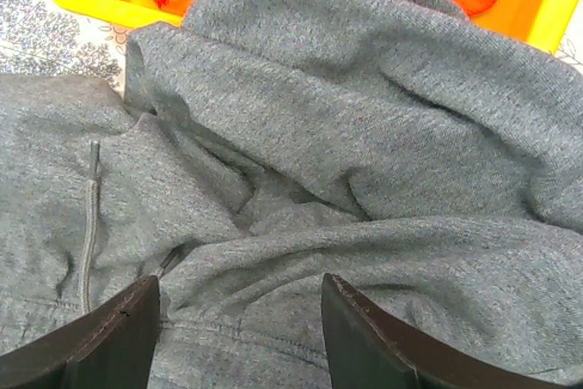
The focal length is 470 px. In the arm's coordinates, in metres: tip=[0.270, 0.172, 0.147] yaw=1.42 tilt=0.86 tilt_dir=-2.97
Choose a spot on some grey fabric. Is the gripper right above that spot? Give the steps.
Grey fabric: pixel (332, 123)
Going straight down, the gripper lands at: (285, 261)
Offset right in the picture ≈ 0.020 m
Offset up in the picture ≈ 0.056 m
Picture right, in the arm's axes = (cos(yaw), sin(yaw)) = (cos(1.42), sin(1.42)) = (0.150, 0.989)
Picture up, in the arm's axes = (-sin(yaw), cos(yaw)) = (-0.989, 0.150)
Move = offset right × picture right + offset up × picture up = 0.020 × (0.150, 0.989) + 0.056 × (-0.989, 0.150) = (-0.052, 0.028) m
Target = tip + move = (0.270, 0.172) + (-0.052, 0.028) = (0.218, 0.200) m
Length of the move = √((-0.052)² + 0.028²) = 0.059 m
Lined up (within 0.02 m)? 0.059 ≥ 0.02, so no
